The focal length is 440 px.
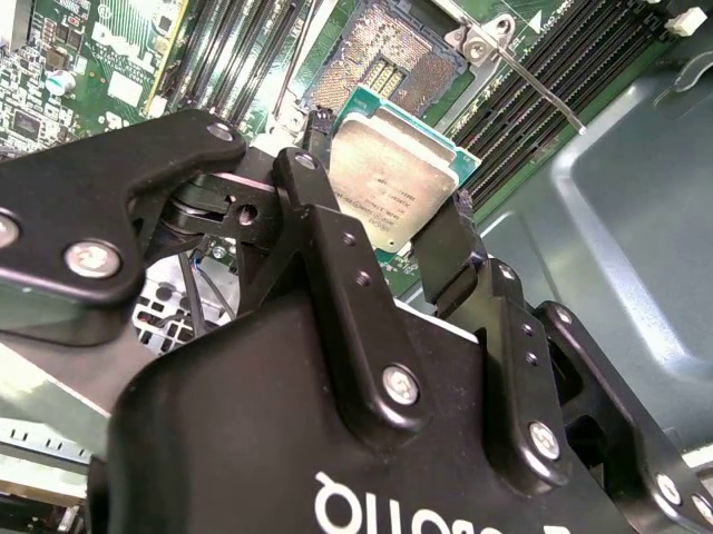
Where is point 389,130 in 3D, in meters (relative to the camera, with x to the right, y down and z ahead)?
(0.011, -0.042, 0.137)

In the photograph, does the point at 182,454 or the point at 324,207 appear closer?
the point at 182,454

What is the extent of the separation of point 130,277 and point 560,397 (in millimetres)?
108

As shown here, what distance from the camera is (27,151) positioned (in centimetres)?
22.2

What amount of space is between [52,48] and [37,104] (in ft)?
0.107

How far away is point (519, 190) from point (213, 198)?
6.79 inches

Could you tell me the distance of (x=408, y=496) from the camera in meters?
0.062

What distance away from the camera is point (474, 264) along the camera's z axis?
13.4 centimetres

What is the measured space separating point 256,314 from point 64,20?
0.607 ft

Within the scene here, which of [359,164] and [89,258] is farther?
[359,164]

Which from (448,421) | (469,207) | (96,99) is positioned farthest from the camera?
(96,99)

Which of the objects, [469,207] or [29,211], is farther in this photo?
[469,207]

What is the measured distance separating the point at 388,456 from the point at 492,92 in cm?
17.8

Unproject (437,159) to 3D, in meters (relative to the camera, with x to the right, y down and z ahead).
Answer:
(0.027, -0.034, 0.144)

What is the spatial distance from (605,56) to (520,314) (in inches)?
5.55

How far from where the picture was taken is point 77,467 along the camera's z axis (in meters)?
0.278

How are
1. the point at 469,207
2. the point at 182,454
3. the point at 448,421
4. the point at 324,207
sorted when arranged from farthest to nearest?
the point at 469,207, the point at 324,207, the point at 448,421, the point at 182,454

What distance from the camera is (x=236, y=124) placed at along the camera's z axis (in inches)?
8.18

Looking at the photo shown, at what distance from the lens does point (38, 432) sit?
0.829 ft

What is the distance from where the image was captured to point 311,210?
94 mm

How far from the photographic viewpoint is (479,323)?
10.9 centimetres

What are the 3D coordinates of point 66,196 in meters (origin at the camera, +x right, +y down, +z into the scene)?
(-0.044, -0.011, 0.067)

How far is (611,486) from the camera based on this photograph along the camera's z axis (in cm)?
9.1
